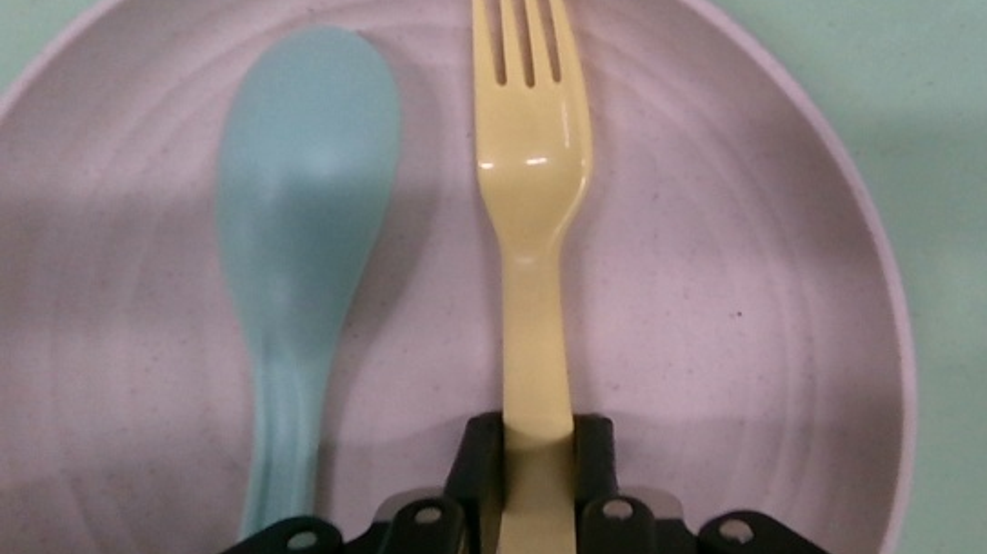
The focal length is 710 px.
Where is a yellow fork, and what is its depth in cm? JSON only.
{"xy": [529, 144], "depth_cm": 14.6}
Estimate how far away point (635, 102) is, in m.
0.151
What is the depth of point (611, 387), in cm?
15.9
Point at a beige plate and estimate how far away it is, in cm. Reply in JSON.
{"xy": [764, 309], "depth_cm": 15.6}
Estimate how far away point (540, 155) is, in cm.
14.6
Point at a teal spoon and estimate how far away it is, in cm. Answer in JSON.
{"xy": [311, 180], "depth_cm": 14.1}
